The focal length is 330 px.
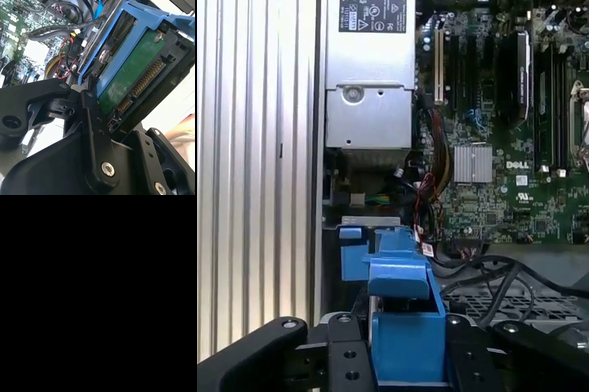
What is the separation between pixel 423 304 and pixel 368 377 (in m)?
0.04

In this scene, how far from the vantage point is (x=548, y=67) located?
38.7 cm

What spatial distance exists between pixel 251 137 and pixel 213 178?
6.8cm

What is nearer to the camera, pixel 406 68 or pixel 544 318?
pixel 406 68

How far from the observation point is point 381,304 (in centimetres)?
11.6

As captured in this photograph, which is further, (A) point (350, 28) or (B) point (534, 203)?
(B) point (534, 203)

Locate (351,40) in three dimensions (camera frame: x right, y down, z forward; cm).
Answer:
(-3.0, -11.4, 23.6)

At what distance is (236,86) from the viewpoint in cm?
39.0

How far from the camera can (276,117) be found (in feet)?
1.28

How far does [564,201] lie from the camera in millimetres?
394

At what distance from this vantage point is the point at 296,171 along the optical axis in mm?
391

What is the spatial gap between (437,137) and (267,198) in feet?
0.71

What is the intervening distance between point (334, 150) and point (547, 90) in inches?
10.74

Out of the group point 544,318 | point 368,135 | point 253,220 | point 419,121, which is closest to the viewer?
point 368,135

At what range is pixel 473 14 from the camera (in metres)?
0.39

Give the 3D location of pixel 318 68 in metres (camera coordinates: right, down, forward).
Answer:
(-0.054, -0.094, 0.234)

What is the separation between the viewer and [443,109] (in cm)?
38.5

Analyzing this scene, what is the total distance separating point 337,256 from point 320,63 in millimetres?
147

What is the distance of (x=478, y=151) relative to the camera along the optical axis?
0.38 meters

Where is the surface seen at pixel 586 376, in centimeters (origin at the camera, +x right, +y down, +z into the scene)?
(5.0, 4.7, 8.7)

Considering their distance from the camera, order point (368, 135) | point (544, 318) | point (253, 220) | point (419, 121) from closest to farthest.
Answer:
point (368, 135), point (544, 318), point (419, 121), point (253, 220)

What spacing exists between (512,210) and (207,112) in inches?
15.29

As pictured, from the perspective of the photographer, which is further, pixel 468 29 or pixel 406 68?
pixel 468 29
